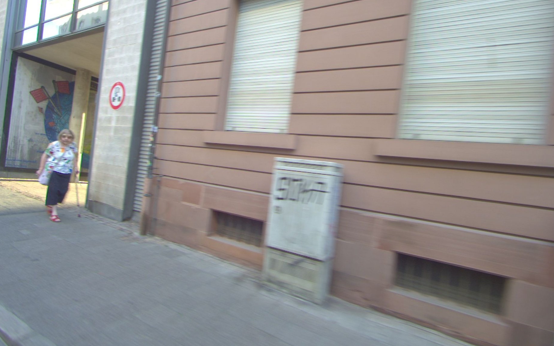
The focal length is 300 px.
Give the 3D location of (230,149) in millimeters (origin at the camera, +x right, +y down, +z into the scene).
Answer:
(-706, -348, 4538)

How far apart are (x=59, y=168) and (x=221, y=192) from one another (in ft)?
11.4

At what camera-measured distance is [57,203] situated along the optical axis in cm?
556

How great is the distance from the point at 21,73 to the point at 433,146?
13032mm

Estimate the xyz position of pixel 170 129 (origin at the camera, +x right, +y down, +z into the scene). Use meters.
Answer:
(-1.88, -0.74, 5.27)

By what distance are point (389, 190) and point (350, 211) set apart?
19.9 inches

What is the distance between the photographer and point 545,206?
267 cm

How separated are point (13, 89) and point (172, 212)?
9.38 metres

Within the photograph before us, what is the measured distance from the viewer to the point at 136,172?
600 cm

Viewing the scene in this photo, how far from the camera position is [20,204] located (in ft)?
22.0

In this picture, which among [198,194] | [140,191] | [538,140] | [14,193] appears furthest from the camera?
[14,193]

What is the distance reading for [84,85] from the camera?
37.1 feet

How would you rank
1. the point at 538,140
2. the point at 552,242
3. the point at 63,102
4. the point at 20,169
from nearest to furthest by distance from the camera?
the point at 552,242
the point at 538,140
the point at 20,169
the point at 63,102

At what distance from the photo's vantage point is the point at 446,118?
10.8ft

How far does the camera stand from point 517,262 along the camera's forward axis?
106 inches

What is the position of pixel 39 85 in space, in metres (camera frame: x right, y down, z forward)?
(-8.59, -3.05, 10.75)

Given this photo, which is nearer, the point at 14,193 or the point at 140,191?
the point at 140,191

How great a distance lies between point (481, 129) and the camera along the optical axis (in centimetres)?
313

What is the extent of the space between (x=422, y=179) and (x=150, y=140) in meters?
4.91

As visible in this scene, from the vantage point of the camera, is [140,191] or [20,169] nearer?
[140,191]

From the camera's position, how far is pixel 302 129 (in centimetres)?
393

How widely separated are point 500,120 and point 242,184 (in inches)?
124

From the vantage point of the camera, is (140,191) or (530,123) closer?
(530,123)
